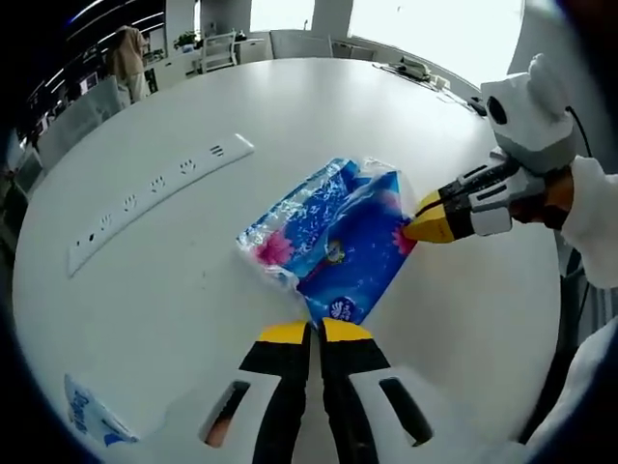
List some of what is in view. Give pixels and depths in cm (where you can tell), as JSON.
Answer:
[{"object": "round white table", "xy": [290, 116], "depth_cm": 28.2}, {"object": "small blue-and-white tissue packet", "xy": [91, 417]}, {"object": "long white power strip", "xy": [159, 198], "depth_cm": 16.7}, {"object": "blue plastic-wrapped tissue pack", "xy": [332, 242], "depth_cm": 14.7}, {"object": "person", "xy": [126, 63]}]

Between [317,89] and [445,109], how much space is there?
1.641ft

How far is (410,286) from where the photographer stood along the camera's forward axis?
15.0cm

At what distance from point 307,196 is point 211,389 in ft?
0.537

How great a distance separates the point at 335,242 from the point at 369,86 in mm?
552

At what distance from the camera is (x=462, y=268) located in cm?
16.5

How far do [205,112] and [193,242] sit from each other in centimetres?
27.2

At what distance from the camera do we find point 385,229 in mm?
163

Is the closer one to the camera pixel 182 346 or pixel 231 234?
pixel 182 346

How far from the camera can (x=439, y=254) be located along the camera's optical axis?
17.1 centimetres

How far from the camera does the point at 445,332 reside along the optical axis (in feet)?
0.420

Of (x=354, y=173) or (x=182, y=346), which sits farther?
(x=354, y=173)

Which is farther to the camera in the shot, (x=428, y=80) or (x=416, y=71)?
(x=428, y=80)

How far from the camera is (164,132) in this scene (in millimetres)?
240

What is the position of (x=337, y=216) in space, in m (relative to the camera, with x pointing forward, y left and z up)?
(0.152, -0.017, 0.010)

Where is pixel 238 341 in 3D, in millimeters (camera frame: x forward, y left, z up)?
(113, 50, -73)

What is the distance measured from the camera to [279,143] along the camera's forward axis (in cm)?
23.5

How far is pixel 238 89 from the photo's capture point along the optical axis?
0.356m
